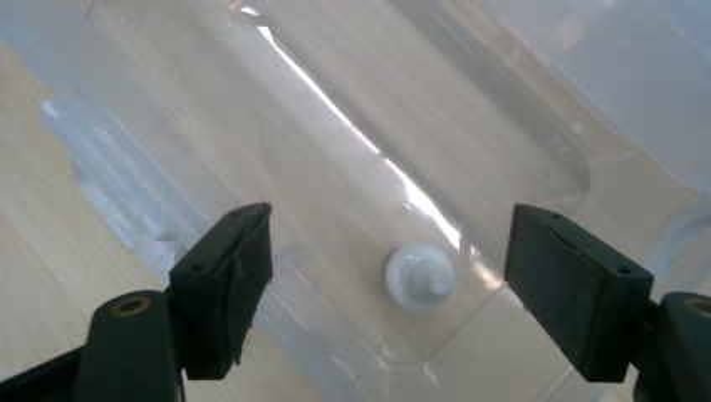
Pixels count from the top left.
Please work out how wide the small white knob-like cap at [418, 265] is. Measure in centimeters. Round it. 4
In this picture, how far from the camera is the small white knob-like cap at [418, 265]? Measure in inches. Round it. 9
